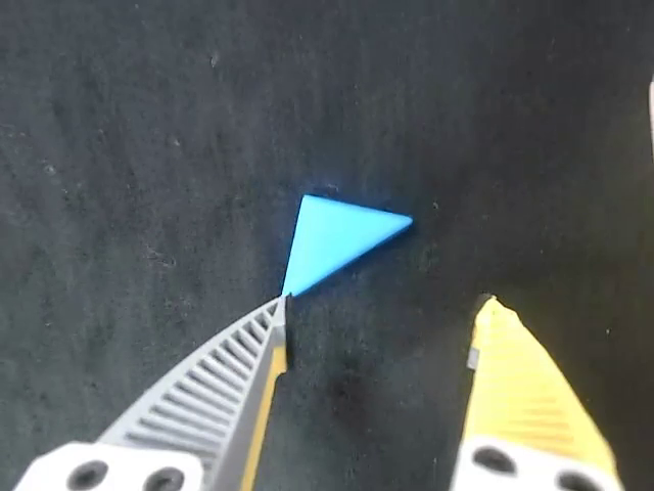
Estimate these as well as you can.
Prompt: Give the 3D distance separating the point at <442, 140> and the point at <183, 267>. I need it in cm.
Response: Roughly 9.2 cm.

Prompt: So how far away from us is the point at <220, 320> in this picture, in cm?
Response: Roughly 15.5 cm.

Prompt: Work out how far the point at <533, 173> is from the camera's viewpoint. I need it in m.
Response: Roughly 0.146 m.

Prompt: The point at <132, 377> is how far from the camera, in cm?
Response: Roughly 15.9 cm.

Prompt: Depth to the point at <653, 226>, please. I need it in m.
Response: Roughly 0.147 m.

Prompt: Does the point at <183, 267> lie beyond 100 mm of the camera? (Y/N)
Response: Y.

